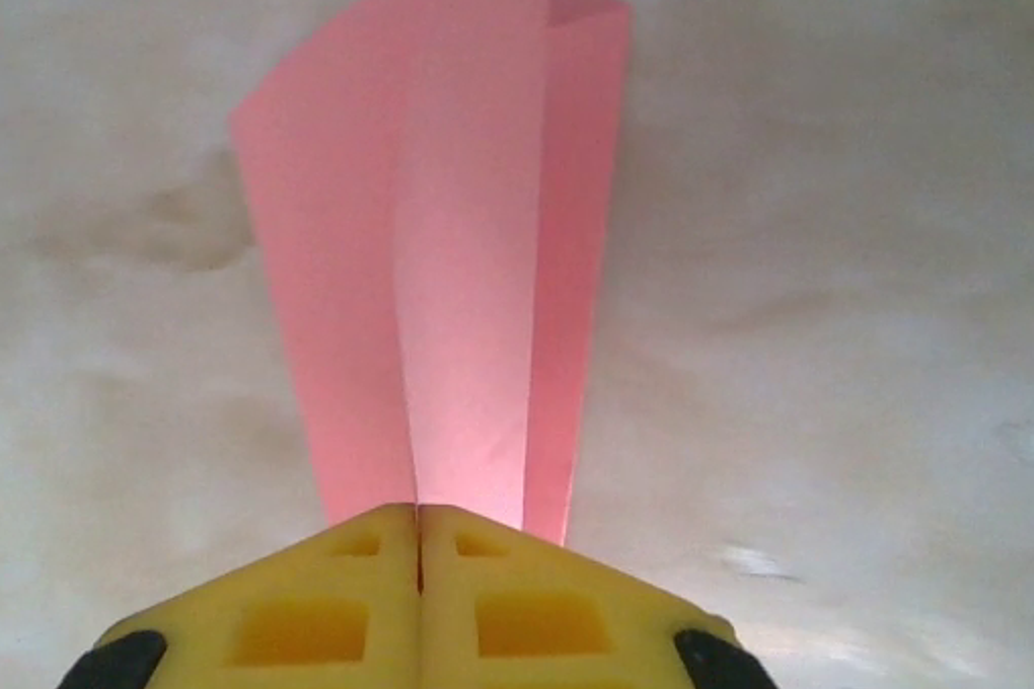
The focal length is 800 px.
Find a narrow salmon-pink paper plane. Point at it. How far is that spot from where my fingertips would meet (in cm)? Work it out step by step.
Where the fingertips would meet: at (415, 546), depth: about 9.3 cm
Narrow salmon-pink paper plane: at (424, 150), depth: about 15.9 cm
Forward = object depth - fingertip depth = 15.9 - 9.3 = 6.6 cm
Right of the fingertips: about 0.2 cm
Down from the fingertips: about -5.4 cm
Distance = sqrt(forward^2 + right^2 + down^2) = sqrt(6.6^2 + 0.2^2 + (-5.4)^2) = 8.5 cm
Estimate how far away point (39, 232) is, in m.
0.20
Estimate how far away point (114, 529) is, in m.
0.20
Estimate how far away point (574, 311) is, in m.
0.15
